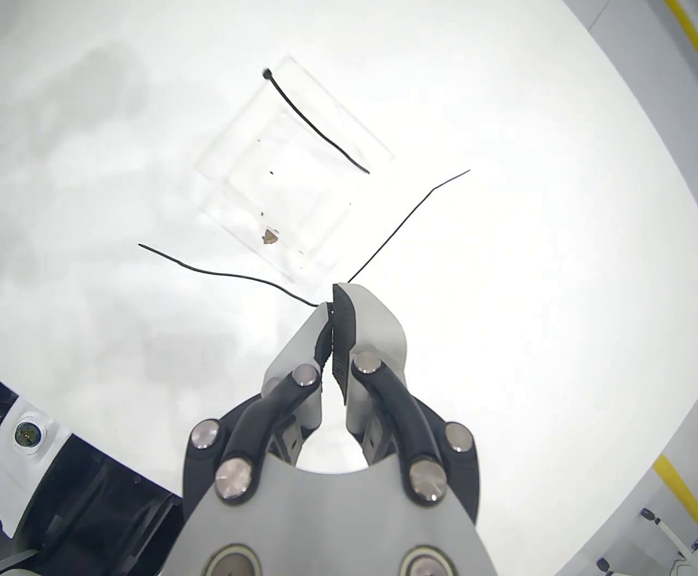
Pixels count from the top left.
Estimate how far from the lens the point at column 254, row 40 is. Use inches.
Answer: about 7.6 inches
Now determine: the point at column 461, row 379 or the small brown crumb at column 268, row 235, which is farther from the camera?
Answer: the point at column 461, row 379
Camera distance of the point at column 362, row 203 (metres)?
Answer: about 0.221 metres
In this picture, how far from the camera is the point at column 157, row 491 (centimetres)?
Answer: about 43.5 centimetres
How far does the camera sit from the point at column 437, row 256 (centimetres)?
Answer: about 23.8 centimetres
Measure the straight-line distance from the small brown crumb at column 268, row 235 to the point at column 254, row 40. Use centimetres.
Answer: about 15.5 centimetres
